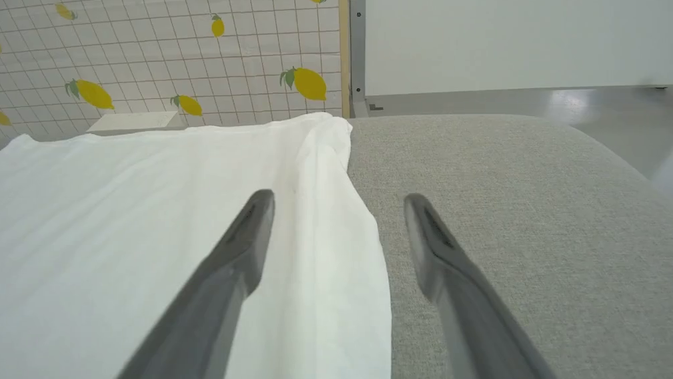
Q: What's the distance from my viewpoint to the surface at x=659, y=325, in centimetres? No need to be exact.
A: The depth is 19 cm.
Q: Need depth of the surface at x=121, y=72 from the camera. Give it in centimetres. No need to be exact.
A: That's 83 cm.
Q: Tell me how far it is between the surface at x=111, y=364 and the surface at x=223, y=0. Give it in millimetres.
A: Straight line: 765 mm.
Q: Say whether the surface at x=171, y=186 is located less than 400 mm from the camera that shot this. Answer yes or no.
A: yes
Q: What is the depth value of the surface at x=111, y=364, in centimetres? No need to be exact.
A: About 18 cm.
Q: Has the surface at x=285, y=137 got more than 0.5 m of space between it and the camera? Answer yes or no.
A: no
